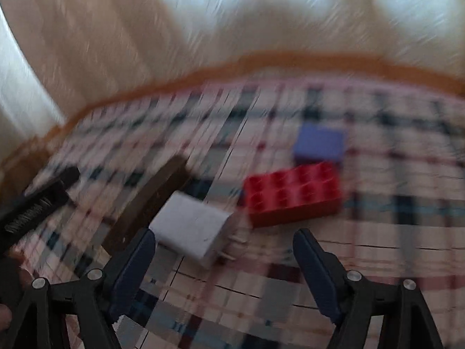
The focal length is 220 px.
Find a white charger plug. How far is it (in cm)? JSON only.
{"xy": [190, 229], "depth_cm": 12.9}
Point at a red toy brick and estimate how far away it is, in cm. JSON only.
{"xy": [292, 194], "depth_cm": 12.8}
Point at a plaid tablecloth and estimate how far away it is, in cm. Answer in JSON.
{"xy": [378, 247], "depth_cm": 10.2}
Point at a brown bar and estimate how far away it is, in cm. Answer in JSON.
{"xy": [150, 201], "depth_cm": 15.1}
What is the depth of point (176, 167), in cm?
16.8
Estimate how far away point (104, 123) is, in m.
0.37
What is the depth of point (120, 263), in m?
0.08
